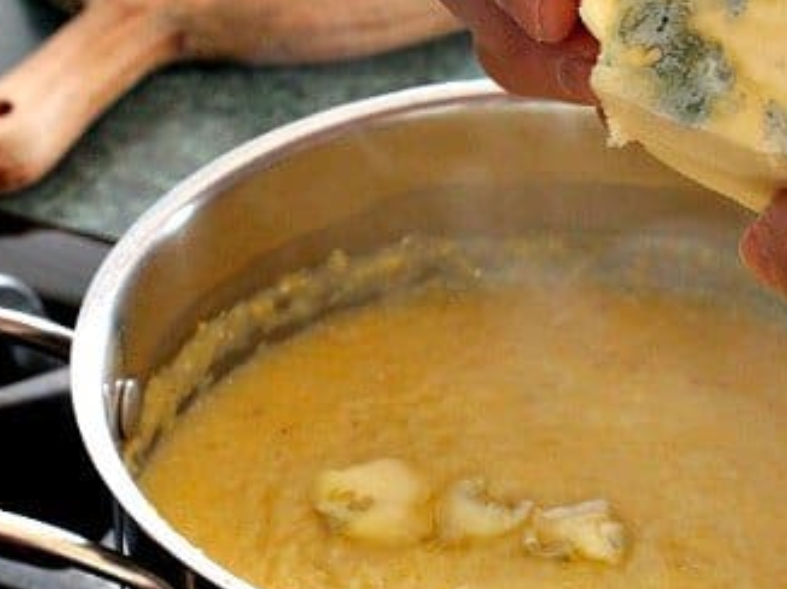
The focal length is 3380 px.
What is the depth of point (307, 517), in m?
0.832
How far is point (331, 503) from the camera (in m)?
0.824
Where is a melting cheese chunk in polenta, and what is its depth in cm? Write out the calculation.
Position in the image: (375, 503)
Opposite edges: (312, 491), (430, 515)
Apparent span = √((430 - 312)² + (515 - 491)²) = 120 px
Actual span ≈ 2.9 cm
Distance from the camera = focal length · actual span / apparent span = 3380 · 2.9 / 120 = 81.7 cm
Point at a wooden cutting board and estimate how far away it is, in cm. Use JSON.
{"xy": [165, 10], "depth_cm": 106.8}
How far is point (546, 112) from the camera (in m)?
0.852
